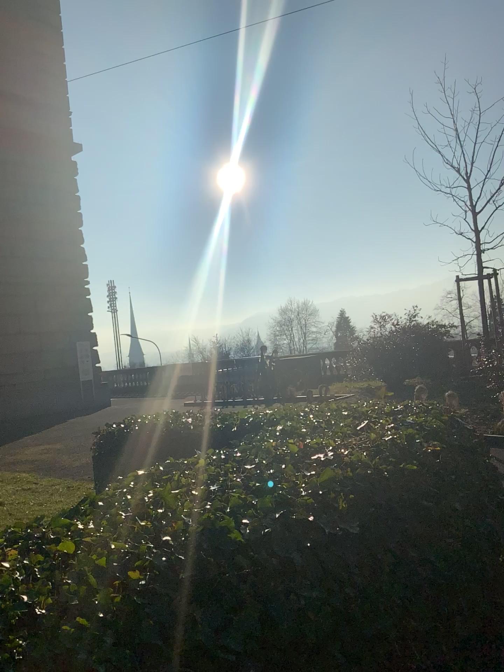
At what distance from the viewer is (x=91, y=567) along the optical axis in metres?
1.25

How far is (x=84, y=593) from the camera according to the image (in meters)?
1.17

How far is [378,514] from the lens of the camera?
6.38 ft

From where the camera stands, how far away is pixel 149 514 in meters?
1.64

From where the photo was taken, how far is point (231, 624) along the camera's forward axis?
125 centimetres

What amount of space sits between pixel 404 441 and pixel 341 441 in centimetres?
34

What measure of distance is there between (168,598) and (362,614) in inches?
27.6

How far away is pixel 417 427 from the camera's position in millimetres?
2775

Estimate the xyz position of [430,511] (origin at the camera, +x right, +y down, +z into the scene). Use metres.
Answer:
(0.70, 0.71, 2.16)

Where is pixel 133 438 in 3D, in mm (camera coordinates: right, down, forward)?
(-959, 900, 4578)

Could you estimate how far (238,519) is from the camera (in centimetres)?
161

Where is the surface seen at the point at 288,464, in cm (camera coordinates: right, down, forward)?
(14, 50, 205)

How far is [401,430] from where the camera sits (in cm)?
268

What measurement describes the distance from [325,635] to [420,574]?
1.85ft

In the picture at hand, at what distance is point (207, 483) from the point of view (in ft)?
6.25
